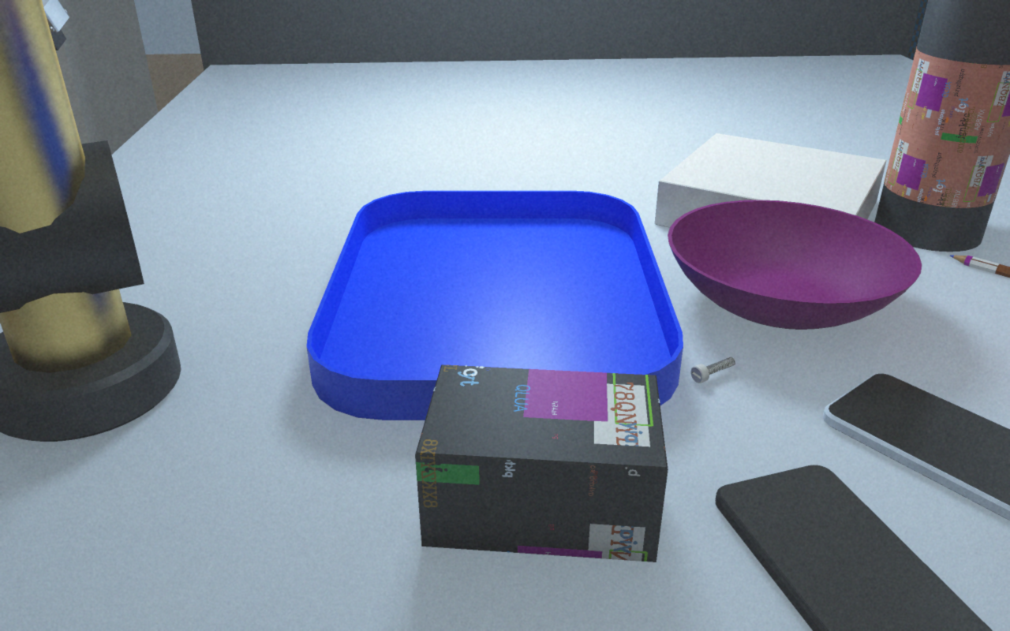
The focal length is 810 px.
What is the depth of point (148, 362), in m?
0.483
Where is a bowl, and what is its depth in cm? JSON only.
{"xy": [792, 262], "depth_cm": 65.1}
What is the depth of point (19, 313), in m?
0.450
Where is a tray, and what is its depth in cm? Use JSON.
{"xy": [488, 296], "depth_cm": 61.5}
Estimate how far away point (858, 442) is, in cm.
46.8
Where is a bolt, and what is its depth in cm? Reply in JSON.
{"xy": [705, 371], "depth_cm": 51.4}
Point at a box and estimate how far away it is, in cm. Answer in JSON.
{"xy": [543, 463], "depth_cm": 36.4}
